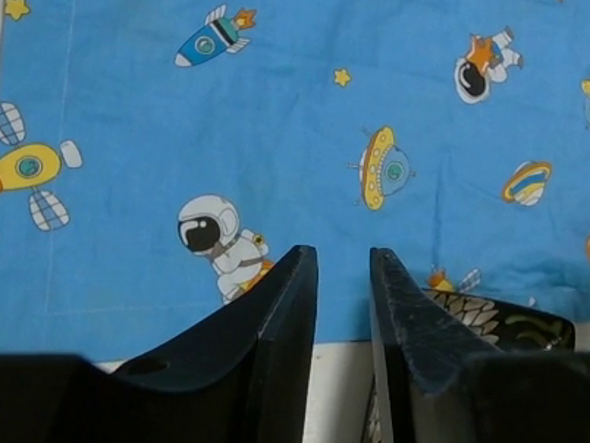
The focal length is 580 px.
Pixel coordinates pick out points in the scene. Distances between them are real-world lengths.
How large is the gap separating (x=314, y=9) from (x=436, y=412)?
1.173ft

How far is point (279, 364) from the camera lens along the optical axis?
0.305ft

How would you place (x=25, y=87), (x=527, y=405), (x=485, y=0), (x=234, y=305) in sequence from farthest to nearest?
1. (x=485, y=0)
2. (x=25, y=87)
3. (x=234, y=305)
4. (x=527, y=405)

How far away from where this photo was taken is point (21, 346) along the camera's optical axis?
30.3cm

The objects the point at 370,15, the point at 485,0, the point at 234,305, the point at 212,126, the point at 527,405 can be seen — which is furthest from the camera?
the point at 485,0

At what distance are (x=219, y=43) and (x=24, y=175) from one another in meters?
0.13

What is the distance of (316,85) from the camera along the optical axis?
1.209 ft

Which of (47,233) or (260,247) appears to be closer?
(47,233)

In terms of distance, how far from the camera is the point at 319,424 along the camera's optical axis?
37.7cm

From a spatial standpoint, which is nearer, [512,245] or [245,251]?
[245,251]

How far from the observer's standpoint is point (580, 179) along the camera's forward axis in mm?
477

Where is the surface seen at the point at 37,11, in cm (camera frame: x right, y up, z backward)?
(-13.1, 10.8, -30.3)

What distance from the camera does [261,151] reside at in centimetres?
35.4

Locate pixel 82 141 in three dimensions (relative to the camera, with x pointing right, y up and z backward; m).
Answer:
(-0.110, 0.042, -0.313)

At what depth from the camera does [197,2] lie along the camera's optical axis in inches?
13.24

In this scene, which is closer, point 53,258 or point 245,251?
point 53,258

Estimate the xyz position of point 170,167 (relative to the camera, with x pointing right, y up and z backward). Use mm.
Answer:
(-69, 30, -332)

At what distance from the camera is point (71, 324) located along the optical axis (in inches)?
12.30

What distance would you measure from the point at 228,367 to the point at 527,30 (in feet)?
1.52

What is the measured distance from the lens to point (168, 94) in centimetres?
33.1

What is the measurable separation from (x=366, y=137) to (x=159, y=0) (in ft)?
0.50

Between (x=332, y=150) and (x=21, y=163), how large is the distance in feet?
0.58

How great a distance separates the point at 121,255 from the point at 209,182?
6.3 cm
